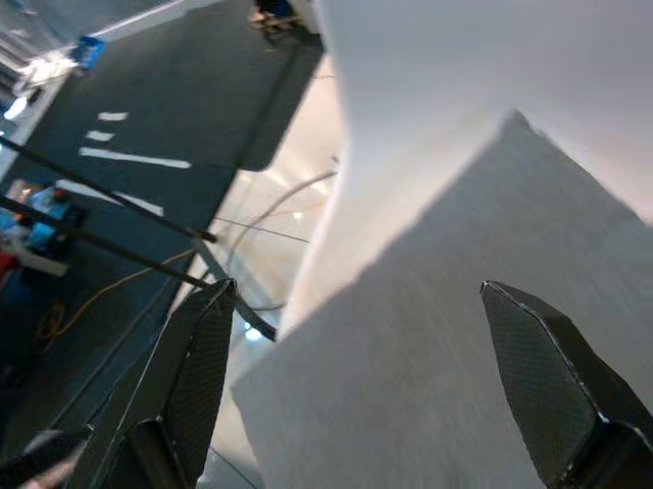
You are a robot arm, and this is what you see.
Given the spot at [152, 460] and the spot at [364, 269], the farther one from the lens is the spot at [364, 269].
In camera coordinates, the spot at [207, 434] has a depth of 84 mm.
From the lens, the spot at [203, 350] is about 83 mm away.
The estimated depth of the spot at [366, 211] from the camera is 440 mm.
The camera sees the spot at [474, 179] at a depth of 385 mm.
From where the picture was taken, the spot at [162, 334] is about 81 mm away.
